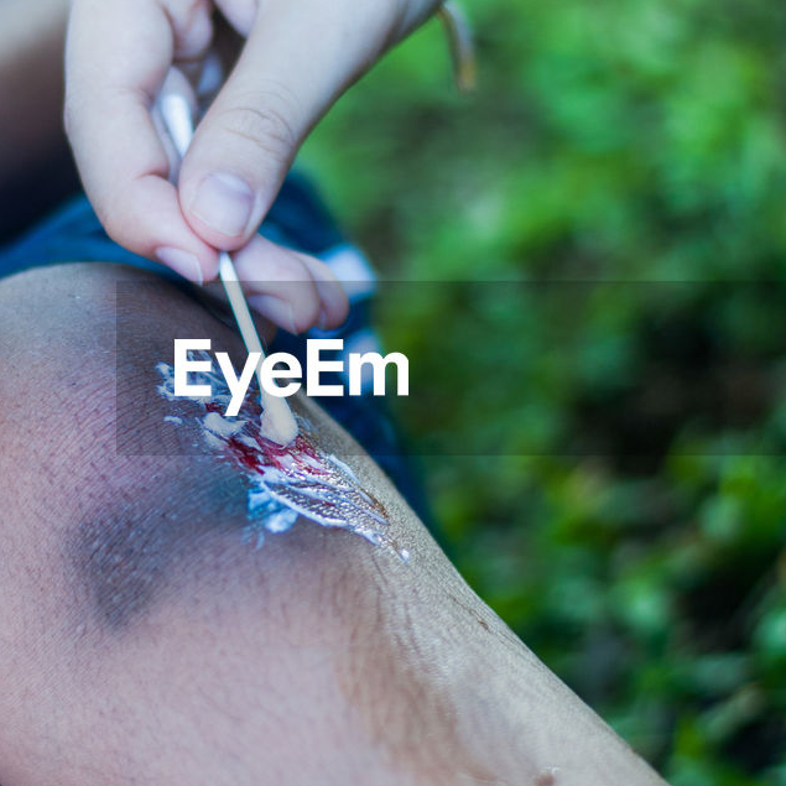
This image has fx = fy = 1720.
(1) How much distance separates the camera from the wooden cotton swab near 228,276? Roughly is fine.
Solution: 31 centimeters
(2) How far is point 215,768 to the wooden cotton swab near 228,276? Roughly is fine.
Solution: 9 centimeters
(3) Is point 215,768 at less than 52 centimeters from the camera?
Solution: yep
